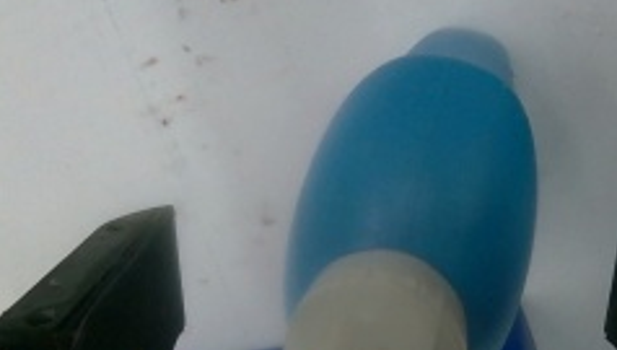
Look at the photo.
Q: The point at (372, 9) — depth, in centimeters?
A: 26 cm.
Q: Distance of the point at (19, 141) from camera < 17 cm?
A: No.
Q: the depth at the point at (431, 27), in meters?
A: 0.25 m.
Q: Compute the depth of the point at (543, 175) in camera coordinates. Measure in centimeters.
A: 26 cm.
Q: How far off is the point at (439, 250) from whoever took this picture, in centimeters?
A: 13 cm.
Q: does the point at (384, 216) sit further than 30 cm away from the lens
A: No.
